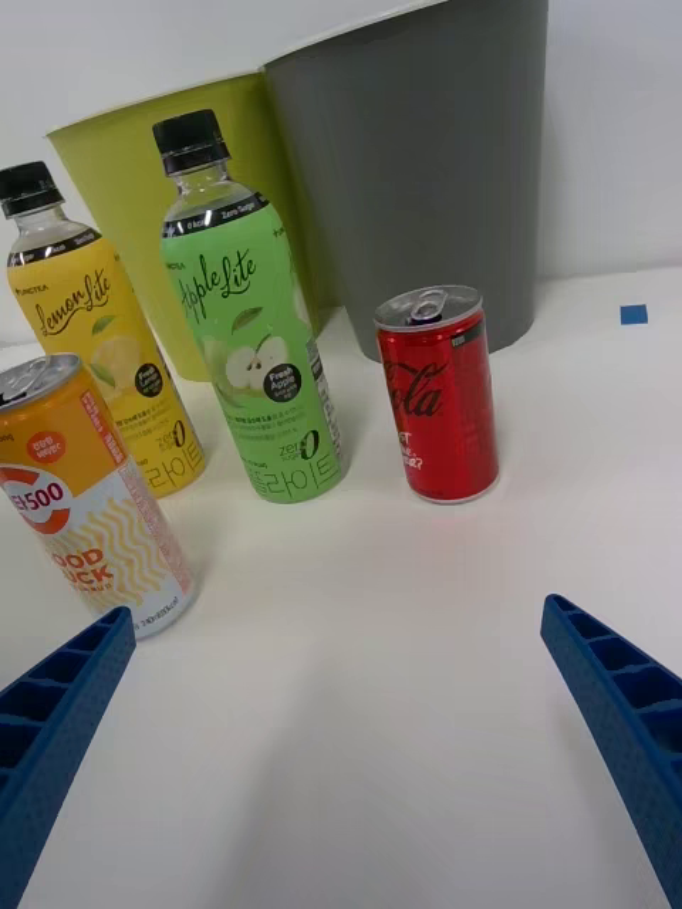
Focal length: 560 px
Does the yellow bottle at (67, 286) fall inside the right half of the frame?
no
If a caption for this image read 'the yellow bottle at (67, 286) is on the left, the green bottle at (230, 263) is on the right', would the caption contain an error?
no
